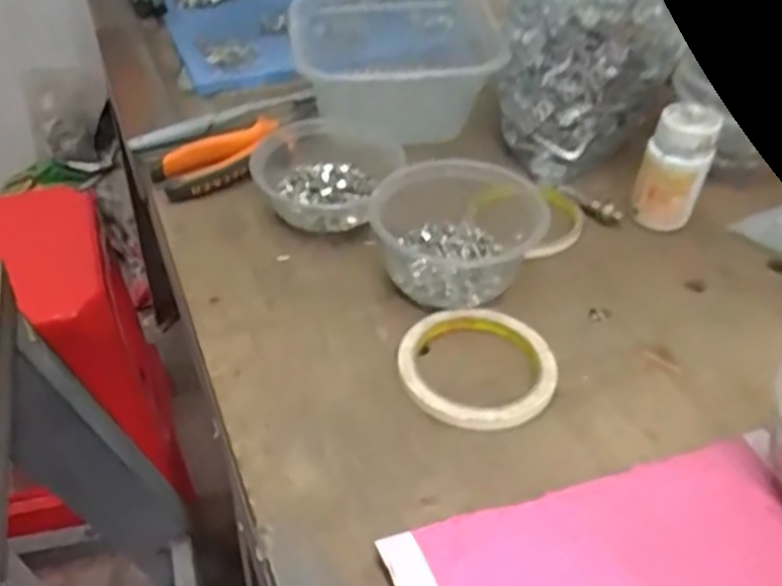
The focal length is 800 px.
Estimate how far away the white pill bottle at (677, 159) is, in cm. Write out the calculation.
Edge pixels: (696, 103), (653, 231)
Physical size ~ 9.8 cm
Apparent size = sqrt((696 - 653)**2 + (231 - 103)**2) = 135 px
Distance = focal length * physical size / apparent size = 800 * 9.8 / 135 = 58.1 cm
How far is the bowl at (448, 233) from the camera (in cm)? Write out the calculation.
Edge pixels: (370, 224), (549, 224)
Physical size ~ 12.4 cm
Apparent size = 549 - 370 = 179 px
Distance = focal length * physical size / apparent size = 800 * 12.4 / 179 = 55.4 cm
